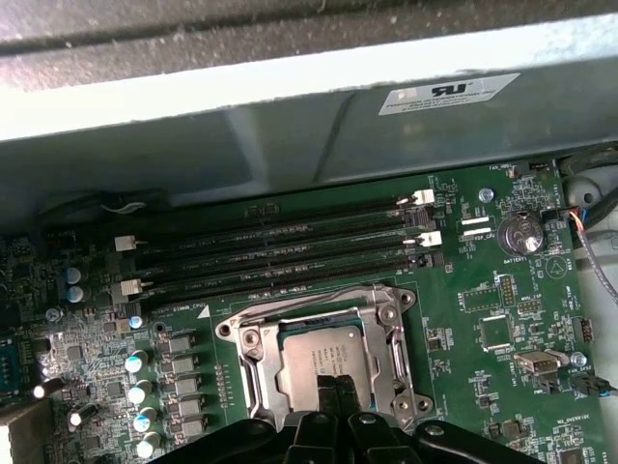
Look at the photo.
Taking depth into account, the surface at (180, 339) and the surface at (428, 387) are 0.129 m apart.
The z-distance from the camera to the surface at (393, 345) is 0.192 m.
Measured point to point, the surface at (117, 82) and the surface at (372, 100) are 0.058 m apart.
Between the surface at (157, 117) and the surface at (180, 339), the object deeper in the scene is the surface at (180, 339).
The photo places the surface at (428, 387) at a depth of 0.198 m.
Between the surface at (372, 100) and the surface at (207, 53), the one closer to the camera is the surface at (207, 53).
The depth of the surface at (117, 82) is 0.047 m.
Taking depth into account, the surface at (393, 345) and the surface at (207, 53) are 0.172 m apart.
